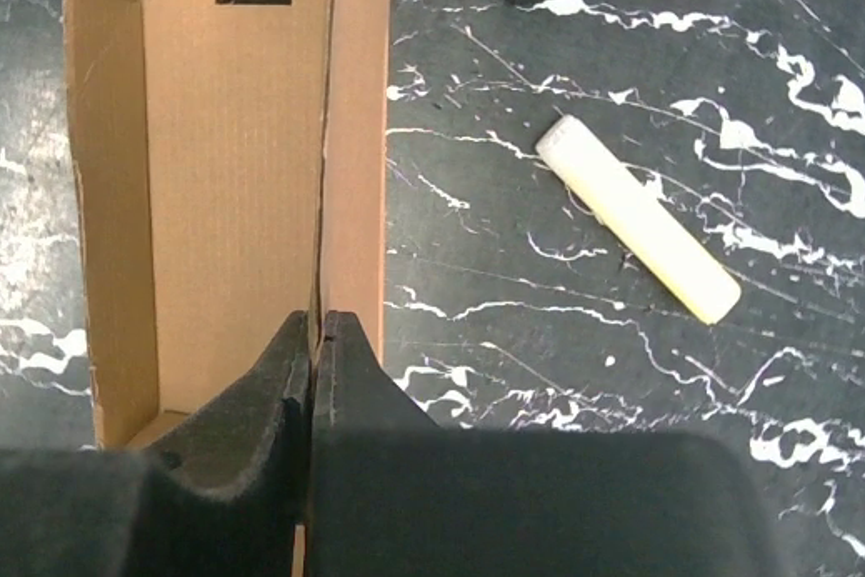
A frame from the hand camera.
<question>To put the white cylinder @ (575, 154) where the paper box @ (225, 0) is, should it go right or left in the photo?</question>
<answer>left</answer>
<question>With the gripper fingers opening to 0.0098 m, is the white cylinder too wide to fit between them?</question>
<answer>yes</answer>
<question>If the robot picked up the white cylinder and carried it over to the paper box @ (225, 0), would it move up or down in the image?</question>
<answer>up</answer>
